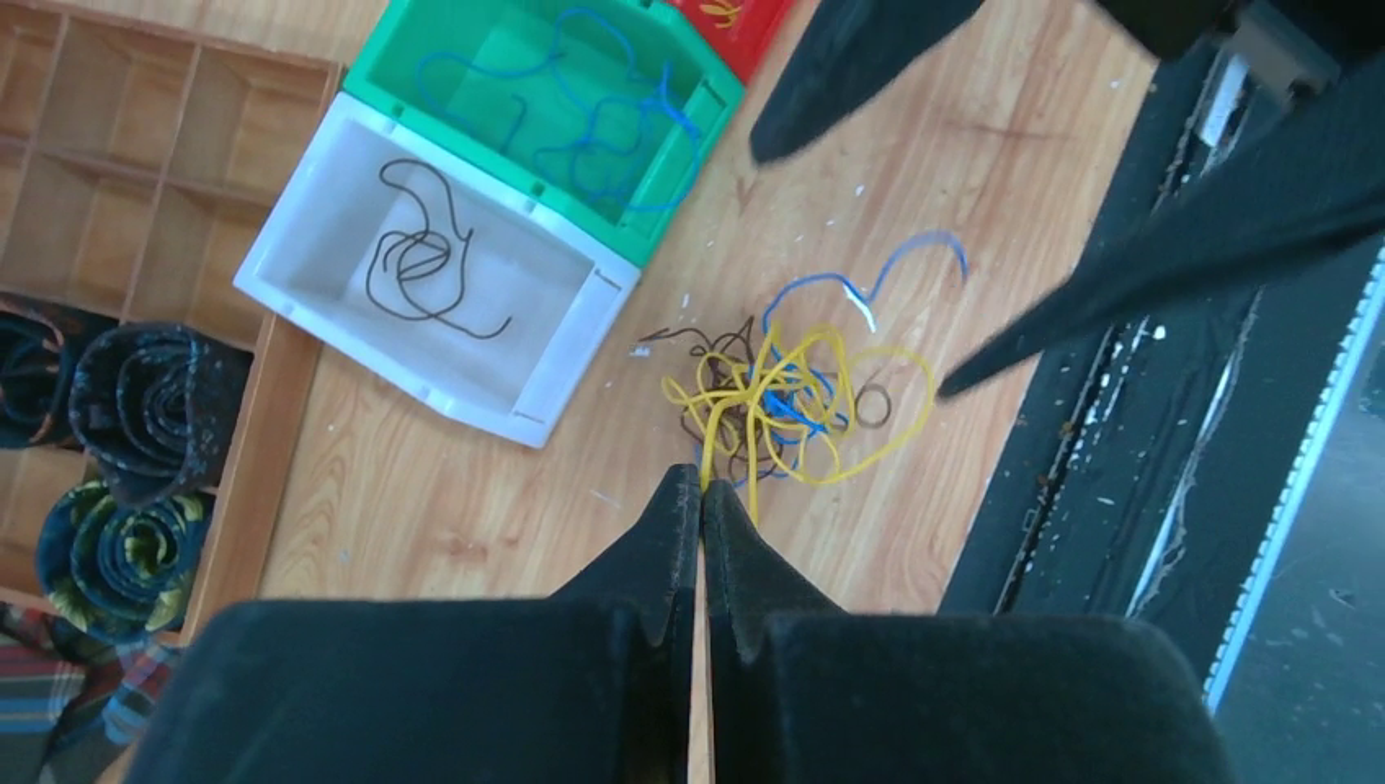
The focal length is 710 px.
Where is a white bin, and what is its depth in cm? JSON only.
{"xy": [343, 265], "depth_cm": 43.4}
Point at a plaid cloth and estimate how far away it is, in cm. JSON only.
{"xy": [103, 678], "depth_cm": 43.3}
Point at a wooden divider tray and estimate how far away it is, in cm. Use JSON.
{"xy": [118, 236], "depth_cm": 45.4}
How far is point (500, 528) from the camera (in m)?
0.444
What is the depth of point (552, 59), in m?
0.443
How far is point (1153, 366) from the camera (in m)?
0.417
